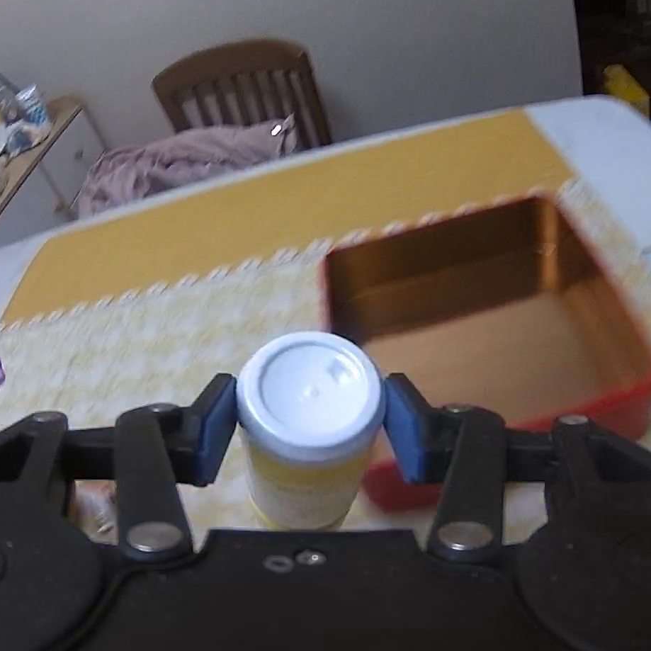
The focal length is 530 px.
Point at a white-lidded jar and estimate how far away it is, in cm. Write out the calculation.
Location: (309, 393)
Edge pixels: (245, 441), (382, 419)
Span in the image = sqrt((382 - 245)**2 + (441 - 419)**2) = 139 px
True span ~ 3.3 cm
Depth = focal length * true span / span in the image = 530 * 3.3 / 139 = 12.6 cm
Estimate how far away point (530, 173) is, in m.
0.483
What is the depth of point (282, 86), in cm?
113.8
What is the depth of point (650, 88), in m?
1.860
